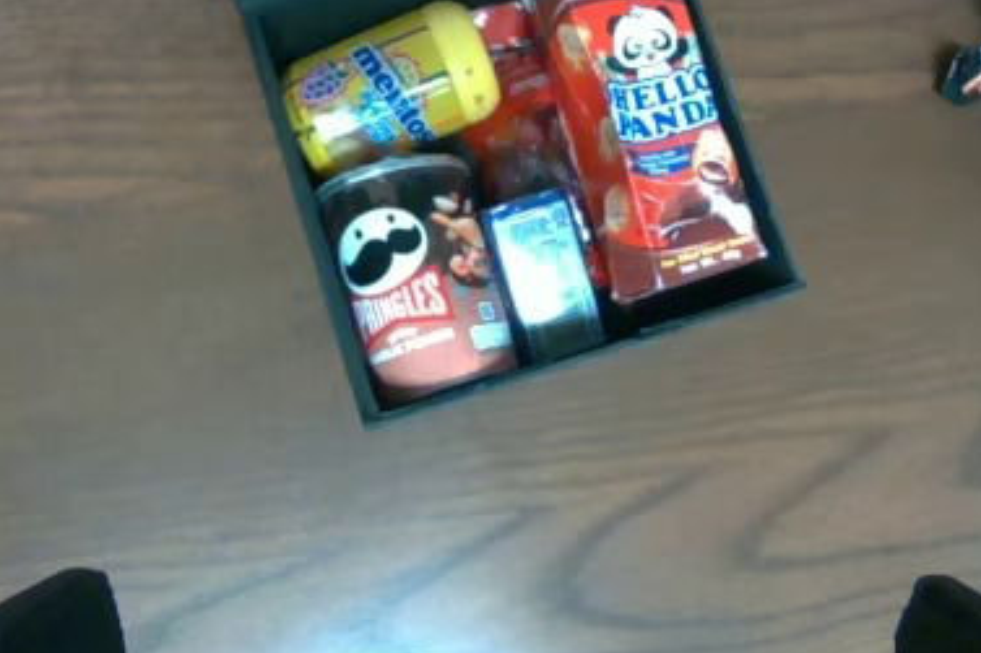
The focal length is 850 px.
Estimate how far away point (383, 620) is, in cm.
39.7
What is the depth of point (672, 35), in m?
0.363
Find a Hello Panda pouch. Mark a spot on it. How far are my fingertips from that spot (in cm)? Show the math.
Where the fingertips would meet: pixel (492, 618), depth ~ 9.5 cm
Hello Panda pouch: pixel (654, 157), depth ~ 36.0 cm
Forward = object depth - fingertip depth = 36.0 - 9.5 = 26.5 cm
Right of the fingertips ~ 6.6 cm
Down from the fingertips ~ -10.2 cm
Straight-line distance = sqrt(forward**2 + right**2 + down**2) = sqrt(26.5**2 + 6.6**2 + (-10.2)**2) = 29.2 cm
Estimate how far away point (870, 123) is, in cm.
47.7
